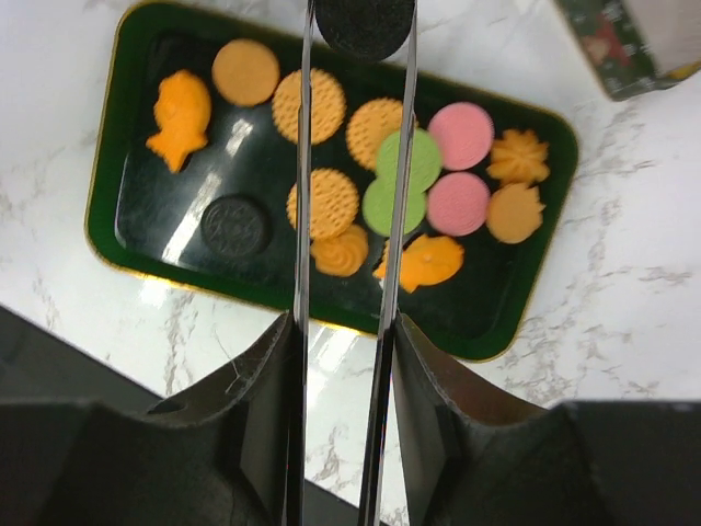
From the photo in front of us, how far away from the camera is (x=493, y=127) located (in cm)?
29.9

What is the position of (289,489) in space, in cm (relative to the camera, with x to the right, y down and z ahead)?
(-1.6, 6.2, 11.7)

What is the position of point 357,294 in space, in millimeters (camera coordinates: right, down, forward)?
(7, 23, 321)

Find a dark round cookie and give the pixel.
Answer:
[364, 24]

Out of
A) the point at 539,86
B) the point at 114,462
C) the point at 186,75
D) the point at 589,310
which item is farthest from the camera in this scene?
the point at 589,310

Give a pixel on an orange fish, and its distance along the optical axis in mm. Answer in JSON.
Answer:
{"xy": [181, 113], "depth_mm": 281}

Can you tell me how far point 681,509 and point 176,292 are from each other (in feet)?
1.091

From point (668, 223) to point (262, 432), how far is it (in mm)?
353

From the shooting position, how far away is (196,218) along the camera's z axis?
0.310 meters

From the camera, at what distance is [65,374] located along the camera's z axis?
333 mm

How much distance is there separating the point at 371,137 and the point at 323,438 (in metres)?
0.238

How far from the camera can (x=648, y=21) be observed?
0.868 ft

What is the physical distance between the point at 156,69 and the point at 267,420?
0.929 ft

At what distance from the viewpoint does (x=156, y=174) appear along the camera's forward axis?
11.96 inches

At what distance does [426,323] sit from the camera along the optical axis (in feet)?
1.072

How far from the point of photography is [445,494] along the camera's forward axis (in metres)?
0.068

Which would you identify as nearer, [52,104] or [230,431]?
[230,431]

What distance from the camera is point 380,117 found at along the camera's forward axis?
0.287m
